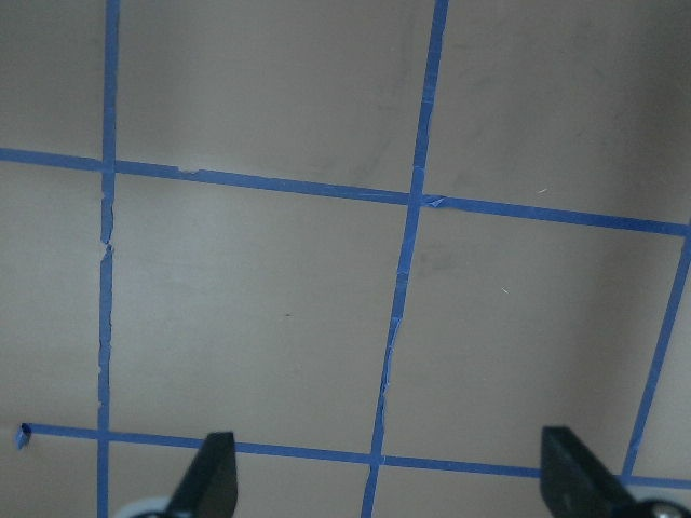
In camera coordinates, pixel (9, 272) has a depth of 40.7 cm.
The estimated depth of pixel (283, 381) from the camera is 43.6 cm.
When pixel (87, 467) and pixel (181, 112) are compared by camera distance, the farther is pixel (87, 467).
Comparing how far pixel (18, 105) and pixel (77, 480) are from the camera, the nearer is pixel (18, 105).
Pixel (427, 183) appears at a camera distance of 40.2 cm.
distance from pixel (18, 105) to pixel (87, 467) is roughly 31.3 cm
